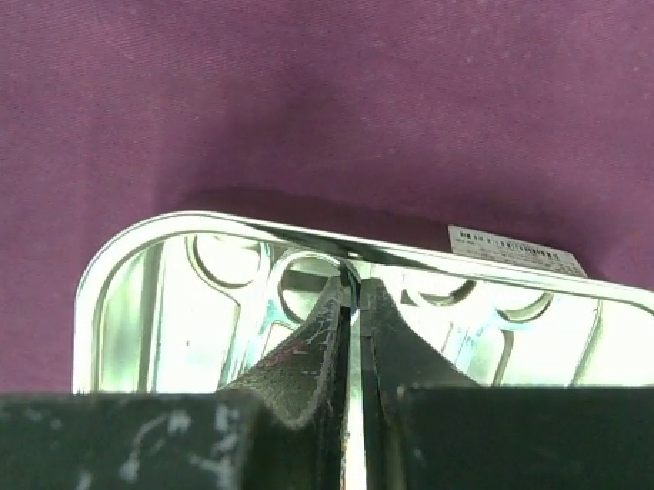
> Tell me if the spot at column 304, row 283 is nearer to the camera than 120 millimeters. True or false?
False
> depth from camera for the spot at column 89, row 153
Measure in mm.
Close to 164 millimeters.
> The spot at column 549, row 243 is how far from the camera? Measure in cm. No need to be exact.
Roughly 17 centimeters.
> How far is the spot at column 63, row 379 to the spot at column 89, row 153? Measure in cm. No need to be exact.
Estimated: 8 centimeters.
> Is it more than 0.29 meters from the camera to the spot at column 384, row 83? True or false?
False
